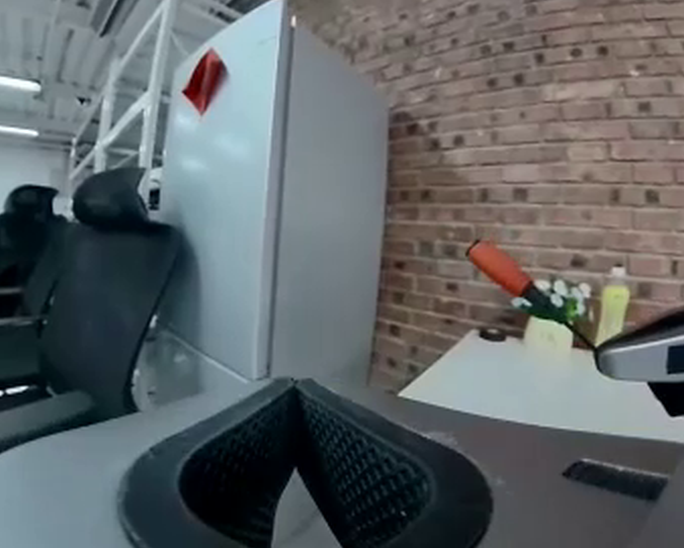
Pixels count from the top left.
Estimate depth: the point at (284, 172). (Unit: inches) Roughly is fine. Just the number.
23
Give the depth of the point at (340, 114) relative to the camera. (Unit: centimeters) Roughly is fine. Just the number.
73
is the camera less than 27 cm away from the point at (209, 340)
no
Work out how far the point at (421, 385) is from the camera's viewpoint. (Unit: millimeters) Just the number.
566
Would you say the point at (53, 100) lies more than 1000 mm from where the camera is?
yes
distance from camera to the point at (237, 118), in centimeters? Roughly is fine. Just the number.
59
